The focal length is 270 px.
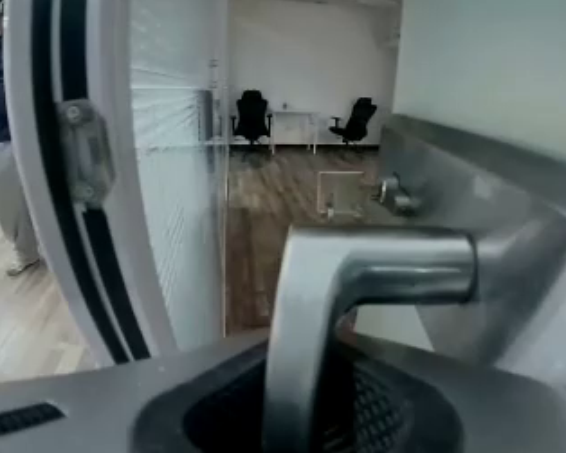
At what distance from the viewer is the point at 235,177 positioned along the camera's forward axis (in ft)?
11.064

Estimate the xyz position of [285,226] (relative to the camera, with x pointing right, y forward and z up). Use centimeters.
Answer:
(2.2, 230.7, -0.1)

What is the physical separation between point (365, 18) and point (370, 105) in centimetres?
168.0

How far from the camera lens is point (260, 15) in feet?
12.719

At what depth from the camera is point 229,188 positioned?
10.020 ft

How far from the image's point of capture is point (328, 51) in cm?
424.3

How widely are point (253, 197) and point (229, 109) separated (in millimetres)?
2459

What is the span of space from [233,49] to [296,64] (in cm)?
114.2

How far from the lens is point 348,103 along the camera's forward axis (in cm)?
469.4

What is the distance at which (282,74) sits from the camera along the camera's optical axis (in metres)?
4.346

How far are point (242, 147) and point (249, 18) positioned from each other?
7.523 feet

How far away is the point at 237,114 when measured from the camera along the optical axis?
440.3cm

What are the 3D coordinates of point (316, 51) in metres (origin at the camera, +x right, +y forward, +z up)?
(0.571, 4.227, 3.112)

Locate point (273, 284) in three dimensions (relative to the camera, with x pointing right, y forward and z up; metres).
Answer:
(-0.062, 1.657, -0.353)

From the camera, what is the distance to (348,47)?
4.244 m

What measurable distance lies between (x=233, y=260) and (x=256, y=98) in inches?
131.79

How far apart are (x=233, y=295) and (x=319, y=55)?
4481 millimetres

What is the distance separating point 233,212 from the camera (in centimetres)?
251.9
